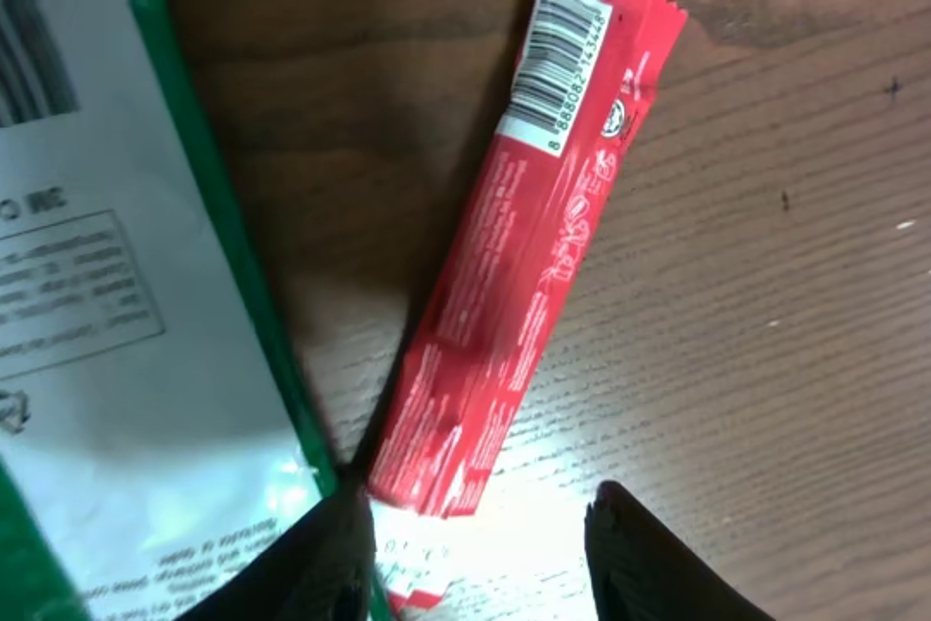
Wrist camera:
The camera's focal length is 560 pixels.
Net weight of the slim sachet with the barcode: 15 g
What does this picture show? It shows a gripper's dark fingers near a slim red sachet on a wood-grain surface, beside a larger green and white package.
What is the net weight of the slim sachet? 15 g
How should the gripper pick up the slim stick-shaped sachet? Close the jaws gently across its narrow width so the wrapper doesn't tear or burst.
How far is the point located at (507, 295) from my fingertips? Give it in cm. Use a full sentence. The gap from the gripper tips to the point located at (507, 295) is around 4.5 centimetres.
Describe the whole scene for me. A slim red sachet with a barcode and pale printed text lies on a brown wood-grain surface. To its left is part of a larger white and green package, also printed with text and a barcode. Two dark gripper fingers reach in from the bottom edge, and light reflects off the surface near them.
